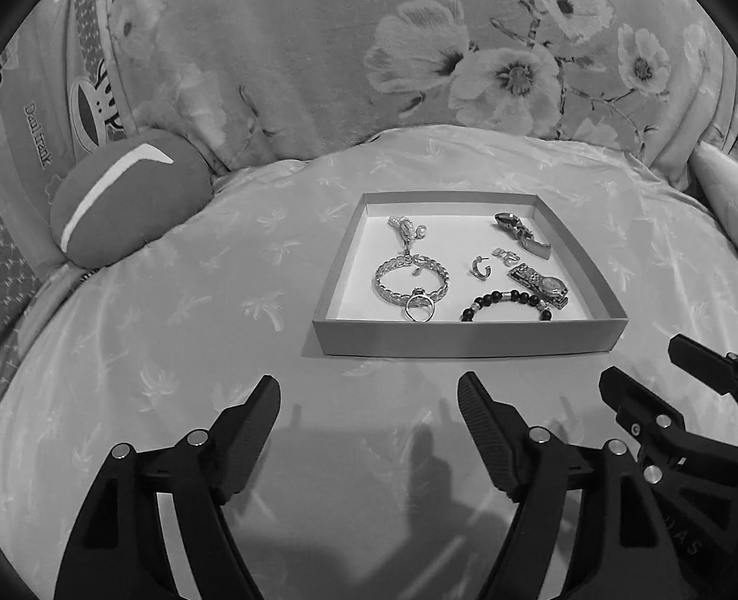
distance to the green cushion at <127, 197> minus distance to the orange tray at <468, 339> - 20.2 centimeters
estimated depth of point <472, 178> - 38.2 centimeters
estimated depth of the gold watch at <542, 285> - 20.1 centimeters
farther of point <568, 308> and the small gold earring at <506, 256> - the small gold earring at <506, 256>
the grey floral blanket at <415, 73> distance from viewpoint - 38.2 centimeters
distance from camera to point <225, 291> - 26.0 centimeters
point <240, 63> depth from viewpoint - 35.2 centimeters
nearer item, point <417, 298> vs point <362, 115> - point <417, 298>
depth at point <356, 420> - 15.2 centimeters
